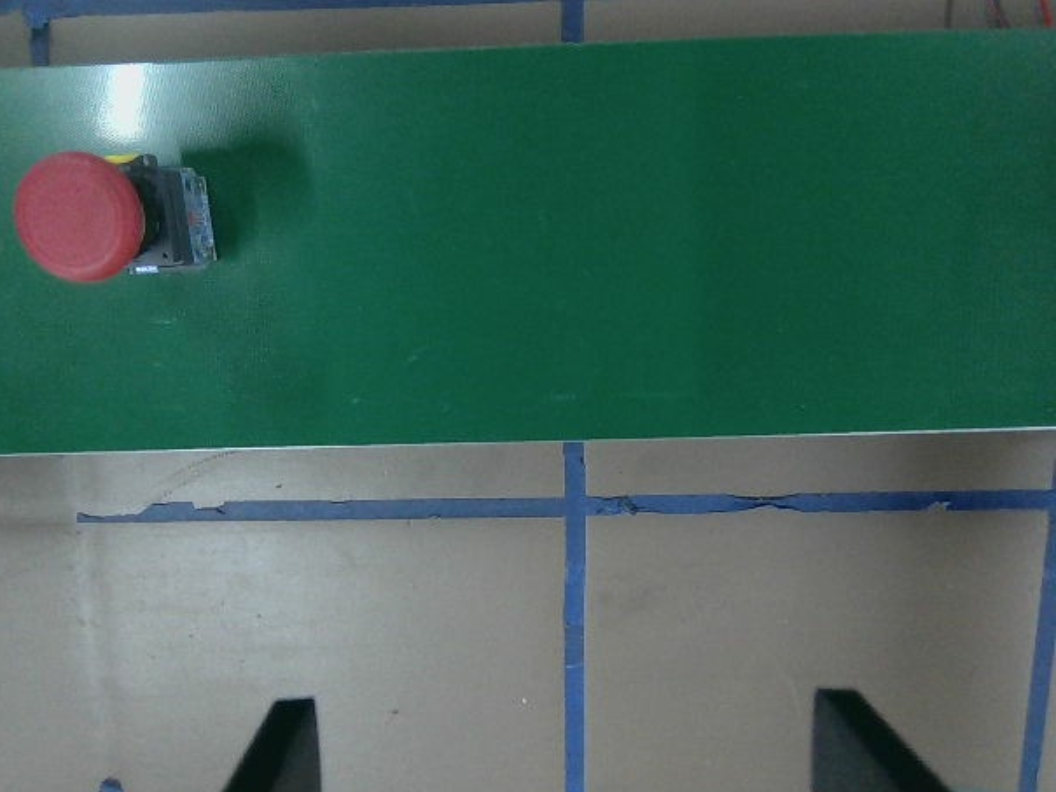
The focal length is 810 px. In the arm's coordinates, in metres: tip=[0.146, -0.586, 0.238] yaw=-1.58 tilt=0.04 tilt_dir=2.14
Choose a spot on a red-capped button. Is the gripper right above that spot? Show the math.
Red-capped button: at (79, 208)
Going straight down, the gripper lands at: (541, 480)
Error right in the image ≈ -0.144 m
Error up in the image ≈ 0.114 m
Image right, in the arm's axes = (cos(yaw), sin(yaw)) = (cos(-1.58), sin(-1.58)) = (-0.009, -1.000)
Image up, in the arm's axes = (-sin(yaw), cos(yaw)) = (1.000, -0.009)
Move = error right * image right + error up * image up = -0.144 * (-0.009, -1.000) + 0.114 * (1.000, -0.009) = (0.115, 0.143) m
New position = tip + move = (0.146, -0.586) + (0.115, 0.143) = (0.261, -0.443) m
Distance to move = sqrt(0.115^2 + 0.143^2) = 0.184 m
Lined up (within 0.02 m)? 0.184 >= 0.02, so no
